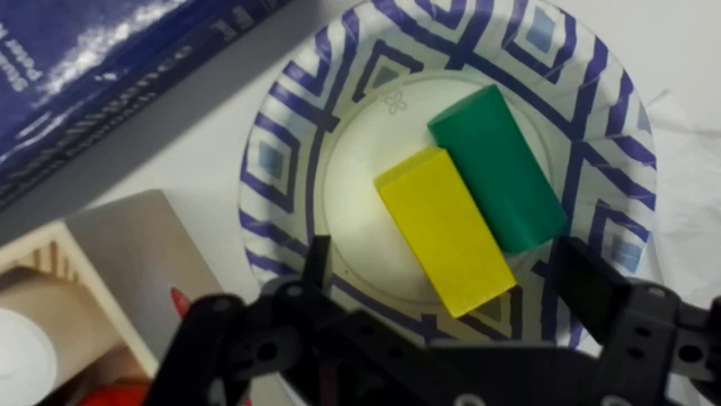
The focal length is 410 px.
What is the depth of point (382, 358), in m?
0.08
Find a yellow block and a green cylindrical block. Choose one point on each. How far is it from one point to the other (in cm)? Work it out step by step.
Yellow block: pixel (426, 198), depth ≈ 15.7 cm
Green cylindrical block: pixel (474, 128), depth ≈ 16.0 cm
Offset in the image plane ≈ 3.3 cm
Depth offset = 16.0 - 15.7 = 0.3 cm
Distance = sqrt(offset in the image plane^2 + depth offset^2) = sqrt(3.3^2 + 0.3^2) = 3.3 cm
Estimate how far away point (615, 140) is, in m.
0.15
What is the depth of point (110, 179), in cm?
17.7
